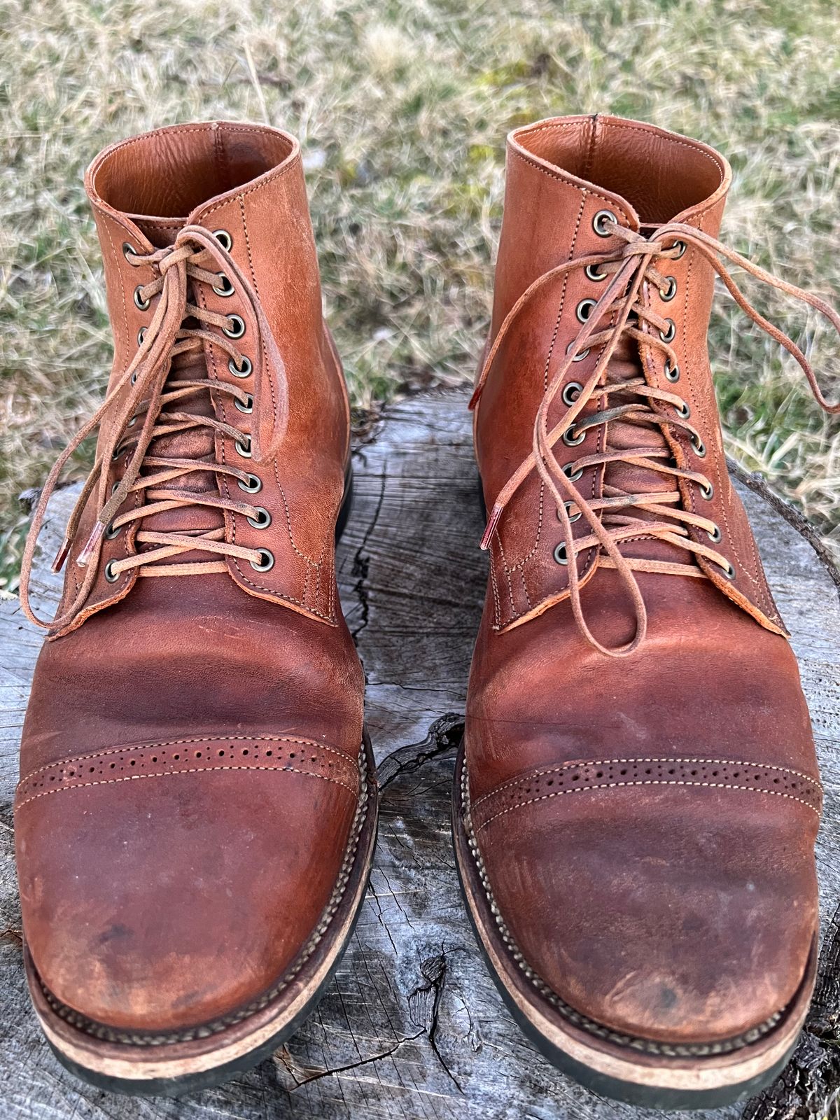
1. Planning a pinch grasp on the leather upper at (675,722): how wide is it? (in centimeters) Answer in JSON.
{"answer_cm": 9.1}
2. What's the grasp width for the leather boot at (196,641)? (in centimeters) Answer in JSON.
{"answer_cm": 9.8}
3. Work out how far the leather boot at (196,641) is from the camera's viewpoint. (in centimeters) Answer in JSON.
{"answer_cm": 36.9}
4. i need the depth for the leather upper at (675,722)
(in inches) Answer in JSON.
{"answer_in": 13.9}
